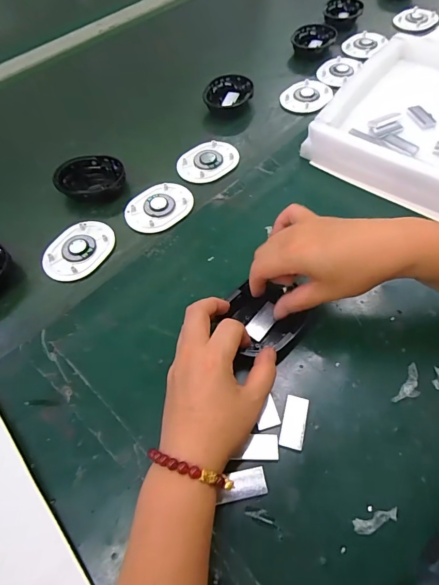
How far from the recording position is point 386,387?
0.318 metres

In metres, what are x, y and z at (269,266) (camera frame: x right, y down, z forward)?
(0.043, -0.022, 0.307)

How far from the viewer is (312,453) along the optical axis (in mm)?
292

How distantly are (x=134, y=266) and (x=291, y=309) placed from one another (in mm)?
184

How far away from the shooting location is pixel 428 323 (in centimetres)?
34.8

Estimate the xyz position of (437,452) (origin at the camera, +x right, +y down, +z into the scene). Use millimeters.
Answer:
(175, 129, 288)

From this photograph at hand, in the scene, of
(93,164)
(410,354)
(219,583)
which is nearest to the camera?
(219,583)

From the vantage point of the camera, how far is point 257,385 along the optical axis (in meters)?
0.281

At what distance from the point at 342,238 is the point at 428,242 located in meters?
0.064

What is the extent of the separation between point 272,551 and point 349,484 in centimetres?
7.7

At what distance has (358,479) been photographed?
11.13 inches

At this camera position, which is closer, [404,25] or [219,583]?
[219,583]

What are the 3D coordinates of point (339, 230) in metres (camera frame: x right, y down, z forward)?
(0.097, -0.050, 0.289)

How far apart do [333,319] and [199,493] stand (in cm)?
20.6

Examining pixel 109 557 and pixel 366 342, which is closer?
pixel 109 557

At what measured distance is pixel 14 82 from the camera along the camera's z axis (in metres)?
0.636

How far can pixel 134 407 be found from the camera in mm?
322

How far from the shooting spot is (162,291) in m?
0.385

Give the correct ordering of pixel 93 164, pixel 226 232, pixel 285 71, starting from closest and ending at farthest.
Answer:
pixel 226 232, pixel 93 164, pixel 285 71

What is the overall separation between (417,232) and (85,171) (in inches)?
16.24

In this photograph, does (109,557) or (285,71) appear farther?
(285,71)

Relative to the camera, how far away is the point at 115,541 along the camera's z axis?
26.9cm

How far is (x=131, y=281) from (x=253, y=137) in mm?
289
